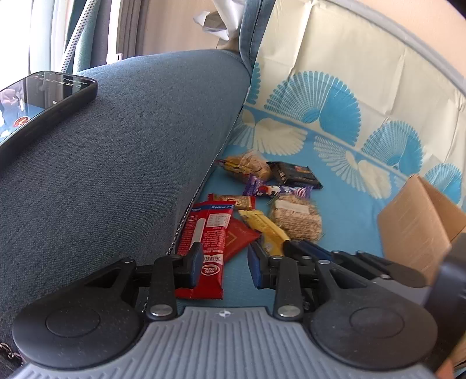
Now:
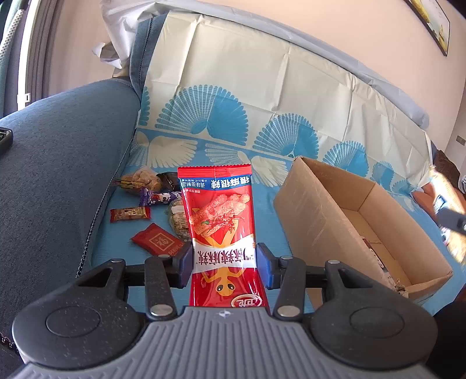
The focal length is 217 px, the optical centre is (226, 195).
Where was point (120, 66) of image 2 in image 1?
[227, 38]
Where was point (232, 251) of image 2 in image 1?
hidden
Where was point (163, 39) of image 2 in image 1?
[276, 15]
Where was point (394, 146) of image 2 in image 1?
out of view
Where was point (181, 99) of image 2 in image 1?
[295, 83]
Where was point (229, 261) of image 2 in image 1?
hidden
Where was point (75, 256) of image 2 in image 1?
[163, 251]
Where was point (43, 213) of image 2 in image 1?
[133, 202]
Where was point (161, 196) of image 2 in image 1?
[270, 189]
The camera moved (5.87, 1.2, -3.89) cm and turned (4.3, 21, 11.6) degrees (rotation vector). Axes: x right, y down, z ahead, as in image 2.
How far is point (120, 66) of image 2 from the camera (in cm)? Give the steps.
Same point in image 1: (227, 38)
Lens distortion: too large to triangulate
Estimated depth ~ 51.7 cm
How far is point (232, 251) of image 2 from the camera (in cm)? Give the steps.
Same point in image 1: hidden, so can't triangulate
Estimated depth ~ 15.3 cm
